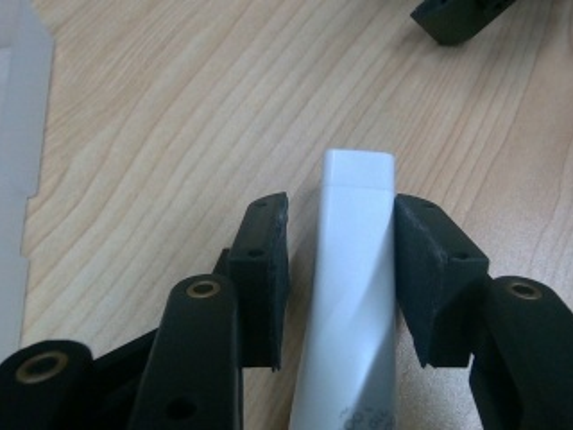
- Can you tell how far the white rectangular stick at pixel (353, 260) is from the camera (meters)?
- About 0.081 m
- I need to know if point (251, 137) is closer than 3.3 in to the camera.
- No
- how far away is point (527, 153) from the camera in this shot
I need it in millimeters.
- About 124 mm
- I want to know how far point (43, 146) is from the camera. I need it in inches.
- About 5.4 in
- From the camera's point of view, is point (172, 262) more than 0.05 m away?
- Yes
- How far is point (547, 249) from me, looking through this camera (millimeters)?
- About 109 mm
